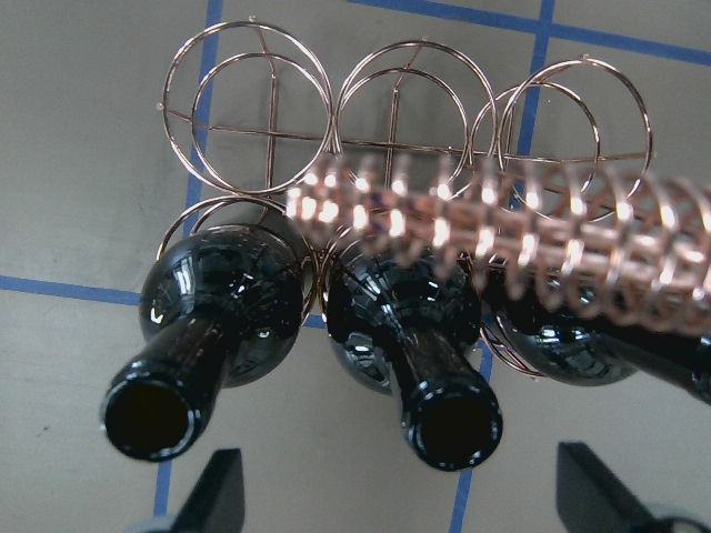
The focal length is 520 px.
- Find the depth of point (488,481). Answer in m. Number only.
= 0.423
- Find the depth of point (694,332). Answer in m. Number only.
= 0.159
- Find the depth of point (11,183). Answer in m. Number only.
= 0.371
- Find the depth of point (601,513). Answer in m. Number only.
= 0.119
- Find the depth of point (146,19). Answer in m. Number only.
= 0.362
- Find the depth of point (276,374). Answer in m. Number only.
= 0.401
